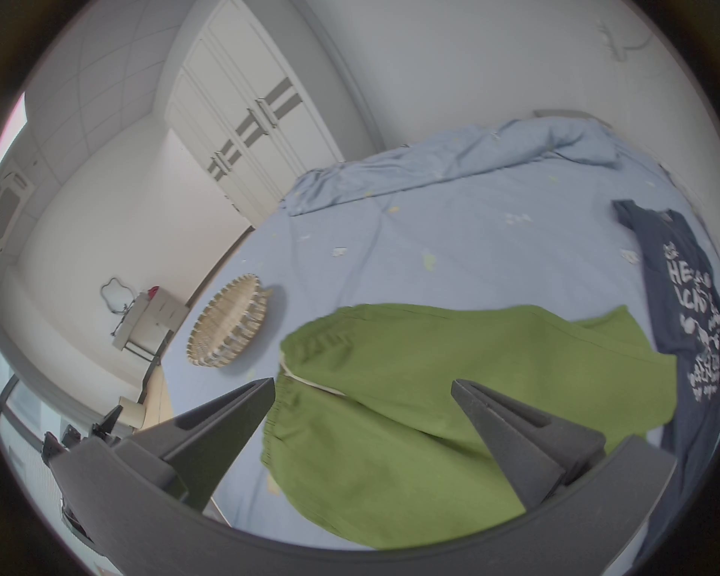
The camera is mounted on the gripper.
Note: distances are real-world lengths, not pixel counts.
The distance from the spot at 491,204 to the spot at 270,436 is 575 mm.
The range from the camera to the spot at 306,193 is 864 mm.
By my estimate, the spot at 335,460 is 180 mm from the camera.
